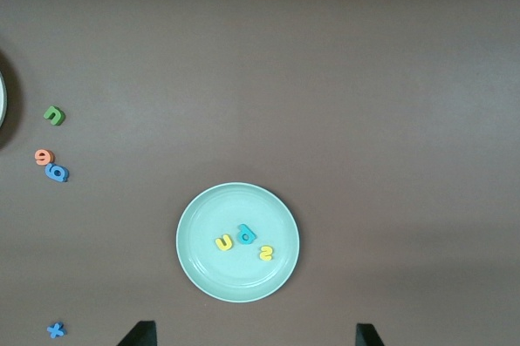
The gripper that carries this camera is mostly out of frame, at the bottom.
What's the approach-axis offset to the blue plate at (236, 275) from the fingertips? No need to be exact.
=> Close to 16 in.
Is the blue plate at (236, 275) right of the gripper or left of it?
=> Left, I think.
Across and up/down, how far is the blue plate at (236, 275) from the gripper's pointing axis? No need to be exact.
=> Go 2 in left and 4 in down.
